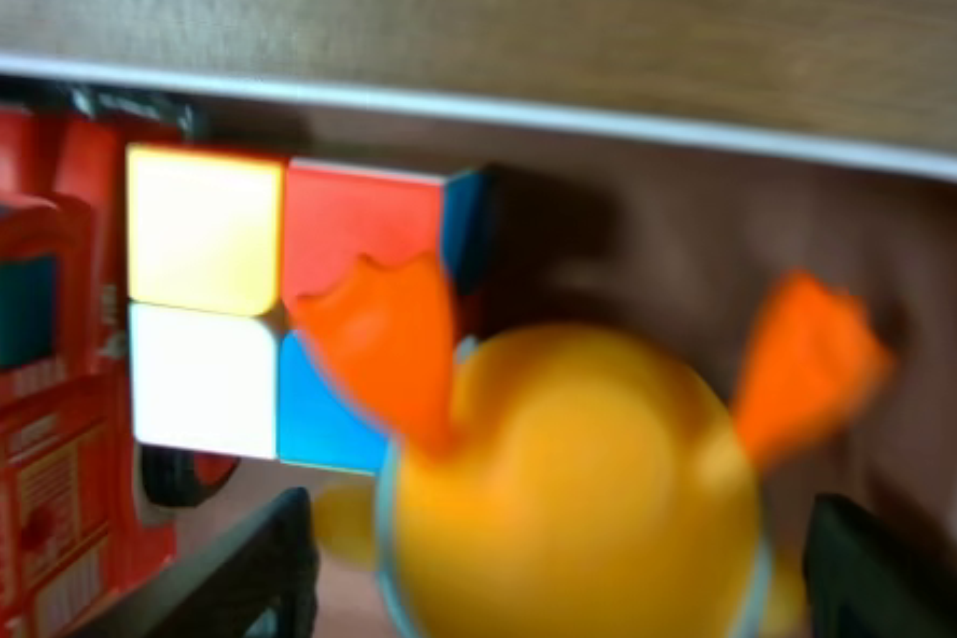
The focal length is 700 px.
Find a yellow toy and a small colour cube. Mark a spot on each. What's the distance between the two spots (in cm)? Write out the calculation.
Yellow toy: at (557, 526), depth ≈ 10.1 cm
Small colour cube: at (201, 195), depth ≈ 10.6 cm
Gap across the image ≈ 7.3 cm
Depth gap = 10.6 - 10.1 = 0.5 cm
Straight-line distance = sqrt(gap across the image^2 + depth gap^2) = sqrt(7.3^2 + 0.5^2) = 7.3 cm
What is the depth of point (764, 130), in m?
0.150
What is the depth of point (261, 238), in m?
0.108
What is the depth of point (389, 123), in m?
0.153
